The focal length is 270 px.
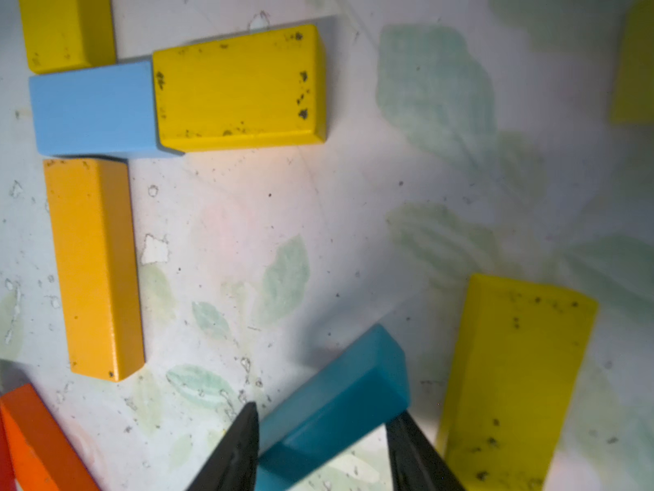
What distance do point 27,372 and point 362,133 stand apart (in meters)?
0.223

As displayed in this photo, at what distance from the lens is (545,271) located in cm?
9.3

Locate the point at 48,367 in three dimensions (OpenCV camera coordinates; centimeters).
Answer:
(-15.9, 6.5, 14.7)

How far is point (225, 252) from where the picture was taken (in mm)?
115

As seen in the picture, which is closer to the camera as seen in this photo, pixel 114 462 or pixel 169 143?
pixel 169 143

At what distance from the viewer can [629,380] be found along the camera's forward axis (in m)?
0.092

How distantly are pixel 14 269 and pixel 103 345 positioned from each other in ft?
0.272

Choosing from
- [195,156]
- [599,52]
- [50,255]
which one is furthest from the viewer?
[50,255]

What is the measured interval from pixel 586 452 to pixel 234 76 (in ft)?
0.548

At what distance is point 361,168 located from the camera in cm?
10.0

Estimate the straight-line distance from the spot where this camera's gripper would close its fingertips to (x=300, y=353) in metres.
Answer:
0.024

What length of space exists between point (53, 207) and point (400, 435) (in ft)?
0.514

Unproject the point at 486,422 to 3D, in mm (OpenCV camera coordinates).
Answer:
(49, 51, 87)

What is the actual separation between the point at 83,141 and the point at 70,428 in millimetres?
154

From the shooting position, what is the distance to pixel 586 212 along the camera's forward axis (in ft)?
0.291

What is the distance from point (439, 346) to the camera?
0.103m

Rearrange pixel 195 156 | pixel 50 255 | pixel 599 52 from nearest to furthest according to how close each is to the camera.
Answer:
pixel 599 52, pixel 195 156, pixel 50 255

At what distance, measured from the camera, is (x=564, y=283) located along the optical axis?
9.2 cm

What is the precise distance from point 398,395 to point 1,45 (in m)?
0.223

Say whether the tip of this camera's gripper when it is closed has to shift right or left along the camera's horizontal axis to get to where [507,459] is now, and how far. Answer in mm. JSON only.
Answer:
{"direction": "right", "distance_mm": 60}

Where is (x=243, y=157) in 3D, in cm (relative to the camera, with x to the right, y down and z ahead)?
(-3.3, -3.2, 10.8)

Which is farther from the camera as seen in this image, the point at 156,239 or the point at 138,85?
the point at 156,239

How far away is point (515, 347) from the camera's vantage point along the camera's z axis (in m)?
0.084

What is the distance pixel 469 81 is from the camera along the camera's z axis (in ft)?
0.296

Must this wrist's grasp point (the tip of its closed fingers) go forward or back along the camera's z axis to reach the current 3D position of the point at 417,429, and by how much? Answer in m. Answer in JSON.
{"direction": "back", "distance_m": 0.017}

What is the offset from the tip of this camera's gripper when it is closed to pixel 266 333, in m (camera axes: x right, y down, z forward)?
(-0.022, -0.018, 0.022)
